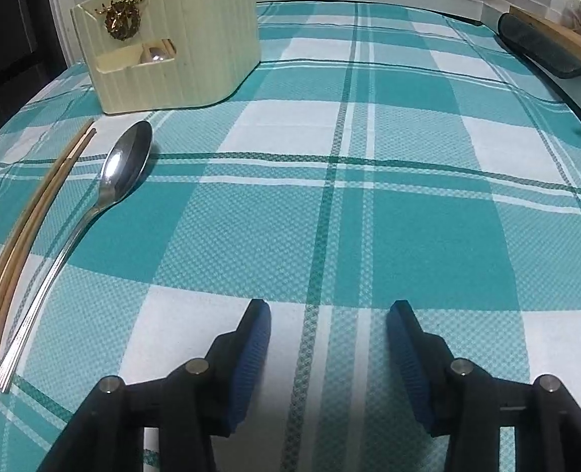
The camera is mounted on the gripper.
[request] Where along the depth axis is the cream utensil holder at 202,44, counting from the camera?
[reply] 198 millimetres
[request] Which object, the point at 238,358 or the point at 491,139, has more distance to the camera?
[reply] The point at 491,139
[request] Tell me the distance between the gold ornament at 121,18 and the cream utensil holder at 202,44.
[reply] 77 millimetres
